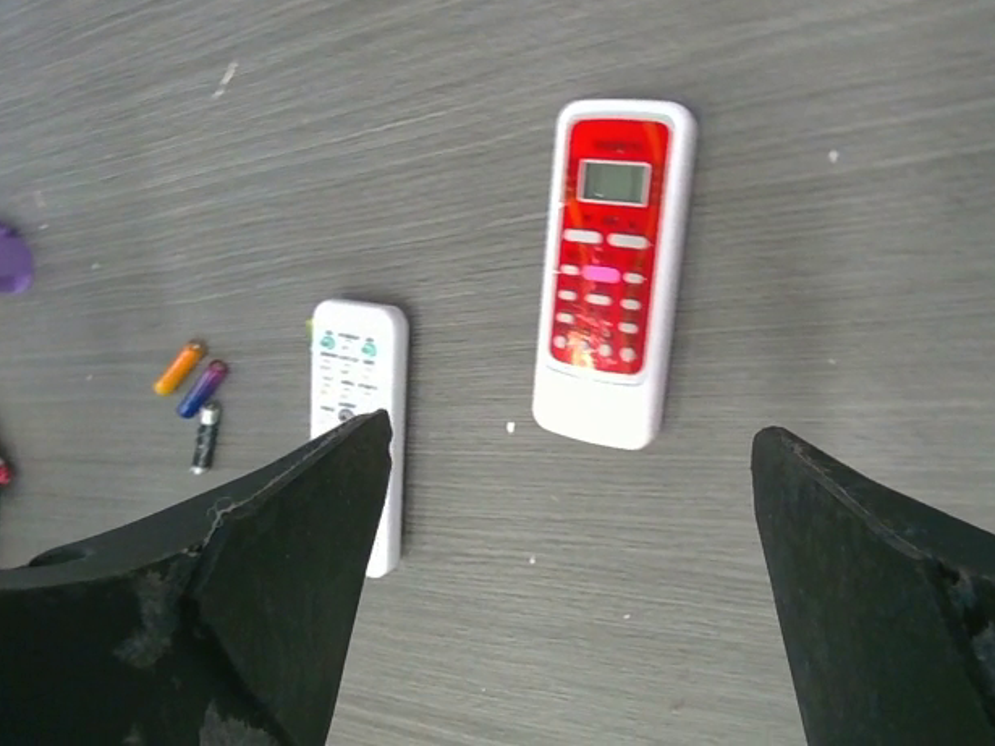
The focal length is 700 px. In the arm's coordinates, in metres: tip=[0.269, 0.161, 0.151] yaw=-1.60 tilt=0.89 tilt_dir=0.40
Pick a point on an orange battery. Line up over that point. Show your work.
Orange battery: at (193, 350)
Going straight down, the gripper lands at: (734, 375)
Offset right in the image ≈ -0.303 m
Offset up in the image ≈ -0.003 m
Image right, in the arm's axes = (cos(yaw), sin(yaw)) = (cos(-1.60), sin(-1.60)) = (-0.029, -1.000)
Image up, in the arm's axes = (-sin(yaw), cos(yaw)) = (1.000, -0.029)
Move = offset right × image right + offset up × image up = -0.303 × (-0.029, -1.000) + (-0.003) × (1.000, -0.029) = (0.006, 0.303) m
Target = tip + move = (0.269, 0.161) + (0.006, 0.303) = (0.275, 0.464) m
Distance to move = √(0.006² + 0.303²) = 0.303 m
Lined up before the move (within 0.02 m)? 0.303 ≥ 0.02, so no
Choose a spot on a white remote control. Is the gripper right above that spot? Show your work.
White remote control: at (361, 334)
Going straight down, the gripper lands at: (734, 375)
Offset right in the image ≈ -0.166 m
Offset up in the image ≈ 0.012 m
Image right, in the arm's axes = (cos(yaw), sin(yaw)) = (cos(-1.60), sin(-1.60)) = (-0.029, -1.000)
Image up, in the arm's axes = (-sin(yaw), cos(yaw)) = (1.000, -0.029)
Move = offset right × image right + offset up × image up = -0.166 × (-0.029, -1.000) + 0.012 × (1.000, -0.029) = (0.017, 0.166) m
Target = tip + move = (0.269, 0.161) + (0.017, 0.166) = (0.286, 0.327) m
Distance to move = √(0.017² + 0.166²) = 0.167 m
Lined up (within 0.02 m)? 0.167 ≥ 0.02, so no
